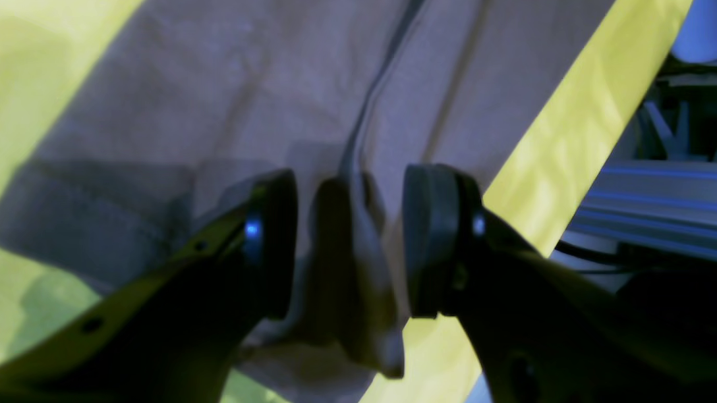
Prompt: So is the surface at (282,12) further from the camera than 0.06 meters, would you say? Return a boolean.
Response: true

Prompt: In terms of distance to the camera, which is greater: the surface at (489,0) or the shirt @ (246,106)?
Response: surface at (489,0)

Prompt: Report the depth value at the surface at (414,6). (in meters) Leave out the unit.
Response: 0.156

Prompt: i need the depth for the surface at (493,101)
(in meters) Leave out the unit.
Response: 0.184

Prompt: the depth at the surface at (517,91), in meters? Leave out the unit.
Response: 0.191

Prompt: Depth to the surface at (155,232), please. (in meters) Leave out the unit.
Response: 0.126

